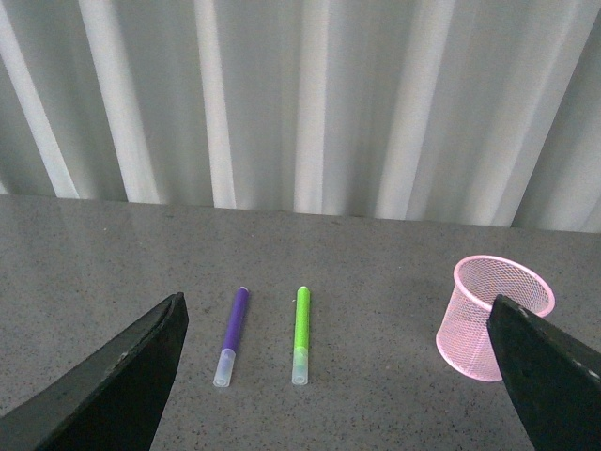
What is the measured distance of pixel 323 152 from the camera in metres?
0.60

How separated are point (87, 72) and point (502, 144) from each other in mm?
669

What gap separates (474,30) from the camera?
1.699ft

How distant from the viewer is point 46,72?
1.849 feet

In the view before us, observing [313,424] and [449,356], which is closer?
[313,424]

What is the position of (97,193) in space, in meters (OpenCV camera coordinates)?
(-0.383, -0.072, 0.703)

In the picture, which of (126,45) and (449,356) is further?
(126,45)

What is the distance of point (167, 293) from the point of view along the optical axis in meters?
0.48

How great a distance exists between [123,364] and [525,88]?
2.080ft

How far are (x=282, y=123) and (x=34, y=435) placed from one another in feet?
2.00

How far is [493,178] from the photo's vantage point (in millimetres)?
619

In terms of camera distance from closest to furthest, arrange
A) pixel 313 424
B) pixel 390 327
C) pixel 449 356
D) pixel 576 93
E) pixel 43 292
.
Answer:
pixel 313 424 < pixel 449 356 < pixel 390 327 < pixel 43 292 < pixel 576 93

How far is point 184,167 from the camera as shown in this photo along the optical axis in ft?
2.25

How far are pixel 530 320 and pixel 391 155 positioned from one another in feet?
1.82

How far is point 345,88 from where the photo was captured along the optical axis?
1.830 feet

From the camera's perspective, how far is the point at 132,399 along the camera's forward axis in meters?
0.07

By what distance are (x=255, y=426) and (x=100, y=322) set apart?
22.7 cm

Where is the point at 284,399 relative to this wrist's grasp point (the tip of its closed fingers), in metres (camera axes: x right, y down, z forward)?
(-0.024, 0.139, 0.254)

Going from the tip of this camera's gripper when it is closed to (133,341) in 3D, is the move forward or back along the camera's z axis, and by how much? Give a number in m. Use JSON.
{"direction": "back", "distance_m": 0.024}

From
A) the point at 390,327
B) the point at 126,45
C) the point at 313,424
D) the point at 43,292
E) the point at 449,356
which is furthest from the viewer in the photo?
the point at 126,45

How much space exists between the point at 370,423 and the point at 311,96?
0.44m

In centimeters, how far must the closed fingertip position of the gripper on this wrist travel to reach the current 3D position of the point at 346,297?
39.1

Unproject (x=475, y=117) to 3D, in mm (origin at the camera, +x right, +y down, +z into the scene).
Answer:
(282, -182, 598)

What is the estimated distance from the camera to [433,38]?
0.50 m

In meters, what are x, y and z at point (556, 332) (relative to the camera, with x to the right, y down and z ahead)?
(0.057, 0.022, 0.083)

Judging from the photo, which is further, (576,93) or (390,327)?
(576,93)

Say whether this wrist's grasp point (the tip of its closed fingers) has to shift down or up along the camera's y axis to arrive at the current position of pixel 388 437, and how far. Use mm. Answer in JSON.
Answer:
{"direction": "down", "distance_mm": 161}
